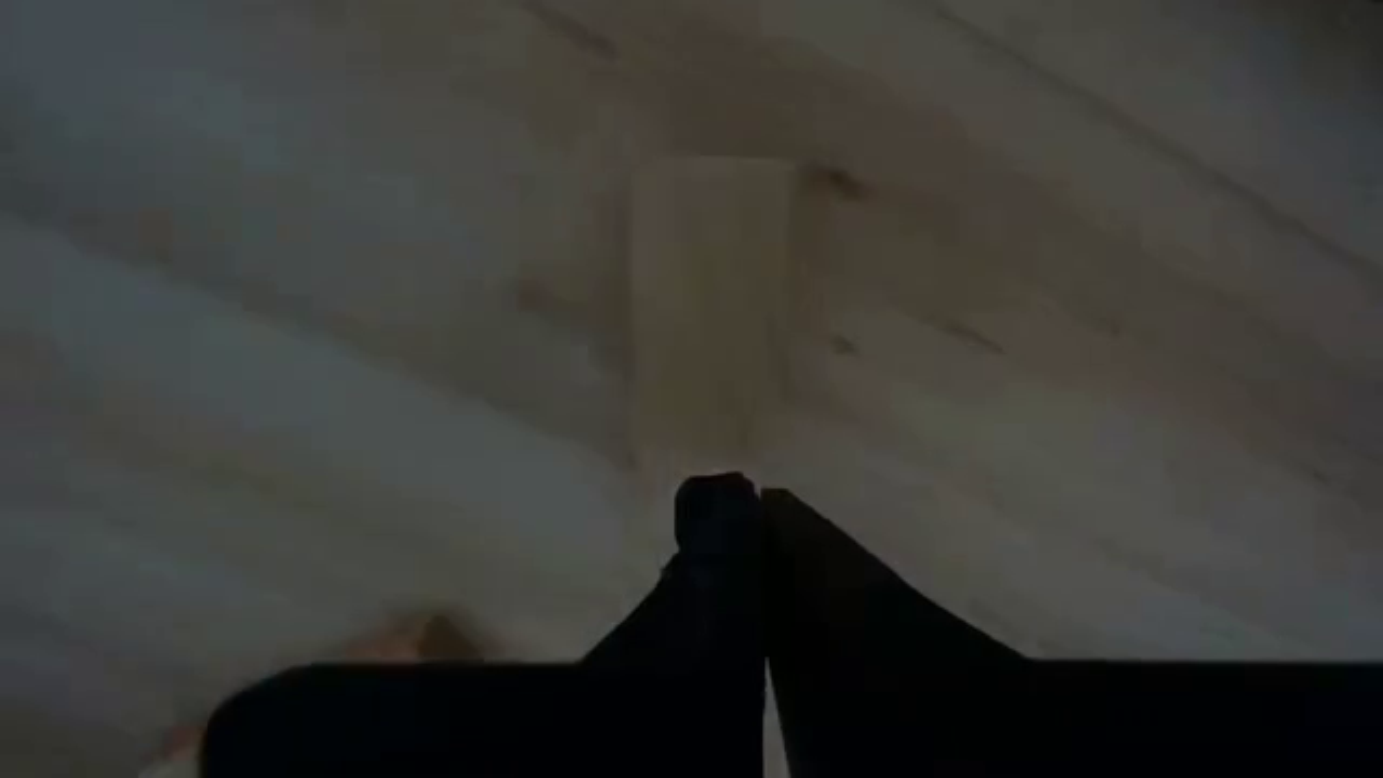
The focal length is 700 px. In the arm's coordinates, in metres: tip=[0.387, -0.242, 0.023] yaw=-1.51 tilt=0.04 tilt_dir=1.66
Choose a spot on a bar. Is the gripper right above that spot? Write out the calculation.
Bar: at (703, 303)
Spot straight below the gripper: (757, 429)
Offset right in the image ≈ -0.010 m
Offset up in the image ≈ 0.026 m
Image right, in the arm's axes = (cos(yaw), sin(yaw)) = (cos(-1.51), sin(-1.51)) = (0.061, -0.998)
Image up, in the arm's axes = (-sin(yaw), cos(yaw)) = (0.998, 0.061)
Move = offset right × image right + offset up × image up = -0.010 × (0.061, -0.998) + 0.026 × (0.998, 0.061) = (0.025, 0.012) m
New position = tip + move = (0.387, -0.242) + (0.025, 0.012) = (0.412, -0.230) m
Length of the move = √(0.025² + 0.012²) = 0.028 m
Lined up (within 0.02 m)? 0.028 ≥ 0.02, so no
